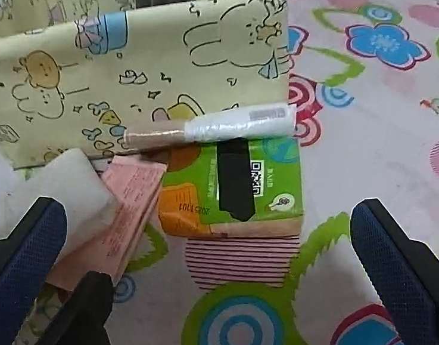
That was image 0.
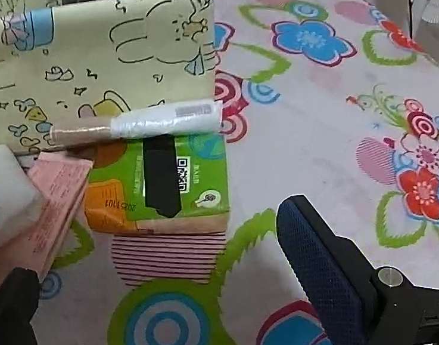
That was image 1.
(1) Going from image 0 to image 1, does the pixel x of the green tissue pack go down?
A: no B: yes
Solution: B
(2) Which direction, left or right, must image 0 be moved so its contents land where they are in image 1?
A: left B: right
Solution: A
